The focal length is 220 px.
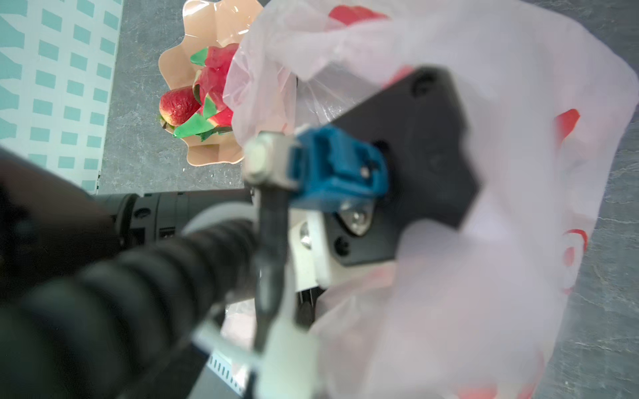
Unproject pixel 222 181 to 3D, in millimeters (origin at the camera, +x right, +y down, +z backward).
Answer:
(-174, -18, -420)

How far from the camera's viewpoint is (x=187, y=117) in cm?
35.1

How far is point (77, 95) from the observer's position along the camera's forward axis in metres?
0.566

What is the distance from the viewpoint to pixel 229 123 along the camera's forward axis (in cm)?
32.6

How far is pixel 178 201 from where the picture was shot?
0.105 m

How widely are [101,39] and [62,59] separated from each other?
10.2 centimetres

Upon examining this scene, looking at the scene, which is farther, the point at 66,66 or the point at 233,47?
the point at 66,66

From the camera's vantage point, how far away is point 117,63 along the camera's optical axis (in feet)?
1.785

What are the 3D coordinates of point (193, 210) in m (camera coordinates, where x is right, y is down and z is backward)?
(-0.057, 0.008, -0.104)

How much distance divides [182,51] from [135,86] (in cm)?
23.5

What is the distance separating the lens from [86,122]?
1.959 ft

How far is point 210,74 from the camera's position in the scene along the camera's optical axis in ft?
0.934

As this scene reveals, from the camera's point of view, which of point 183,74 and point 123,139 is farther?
point 123,139

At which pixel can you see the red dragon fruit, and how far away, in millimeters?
(218,75), 280 millimeters

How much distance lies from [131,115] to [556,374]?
2.718ft

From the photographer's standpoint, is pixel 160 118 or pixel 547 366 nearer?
pixel 547 366

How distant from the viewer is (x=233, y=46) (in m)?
0.284

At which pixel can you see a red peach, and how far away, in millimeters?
(176, 105), 342 millimeters

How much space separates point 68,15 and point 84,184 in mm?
387
